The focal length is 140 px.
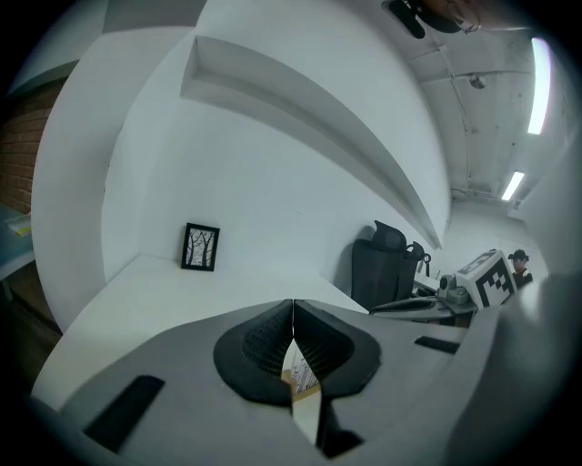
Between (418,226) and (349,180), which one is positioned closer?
(349,180)

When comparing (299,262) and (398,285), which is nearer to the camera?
(299,262)

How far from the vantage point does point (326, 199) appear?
63.7cm

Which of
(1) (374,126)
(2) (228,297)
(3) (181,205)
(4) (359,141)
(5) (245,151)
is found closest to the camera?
(2) (228,297)

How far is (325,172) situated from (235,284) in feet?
1.945

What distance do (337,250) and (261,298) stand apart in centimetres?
51.0

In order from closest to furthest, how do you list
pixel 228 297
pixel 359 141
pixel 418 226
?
pixel 228 297 < pixel 359 141 < pixel 418 226

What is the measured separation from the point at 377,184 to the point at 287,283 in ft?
2.788

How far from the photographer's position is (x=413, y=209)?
1235 mm

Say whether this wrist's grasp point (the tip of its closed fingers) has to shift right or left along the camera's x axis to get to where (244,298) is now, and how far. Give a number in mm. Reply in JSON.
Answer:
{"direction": "left", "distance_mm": 146}

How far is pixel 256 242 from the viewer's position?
0.523 metres

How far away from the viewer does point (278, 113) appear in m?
0.444

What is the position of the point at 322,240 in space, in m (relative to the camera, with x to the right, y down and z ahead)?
(0.153, 0.043, 0.677)

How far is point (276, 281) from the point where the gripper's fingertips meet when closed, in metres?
0.440

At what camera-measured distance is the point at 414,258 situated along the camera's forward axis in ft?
3.465

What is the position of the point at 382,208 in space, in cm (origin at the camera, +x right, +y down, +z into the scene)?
(66.5, -17.2, 89.6)

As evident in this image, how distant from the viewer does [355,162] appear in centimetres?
67.9

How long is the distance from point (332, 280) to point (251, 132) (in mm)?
843

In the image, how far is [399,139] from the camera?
59.4cm

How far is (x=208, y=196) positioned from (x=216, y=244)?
0.547 feet

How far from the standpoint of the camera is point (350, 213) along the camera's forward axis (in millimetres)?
735

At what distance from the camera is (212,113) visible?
34.4 cm

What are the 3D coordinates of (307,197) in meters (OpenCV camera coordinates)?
(0.070, -0.154, 0.586)

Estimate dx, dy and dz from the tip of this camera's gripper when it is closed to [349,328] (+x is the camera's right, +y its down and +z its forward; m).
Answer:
(0.022, -0.003, -0.050)

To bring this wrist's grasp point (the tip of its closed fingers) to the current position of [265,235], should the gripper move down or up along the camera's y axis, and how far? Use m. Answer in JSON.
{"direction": "up", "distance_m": 0.041}

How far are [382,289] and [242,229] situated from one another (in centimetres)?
96.9

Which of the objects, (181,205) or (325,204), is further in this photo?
(325,204)
